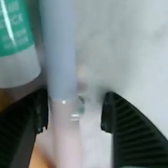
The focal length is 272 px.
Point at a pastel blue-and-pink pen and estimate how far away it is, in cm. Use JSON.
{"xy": [57, 34], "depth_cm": 10.8}
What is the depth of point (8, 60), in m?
0.10
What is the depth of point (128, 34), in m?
0.12
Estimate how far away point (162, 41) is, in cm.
12.1
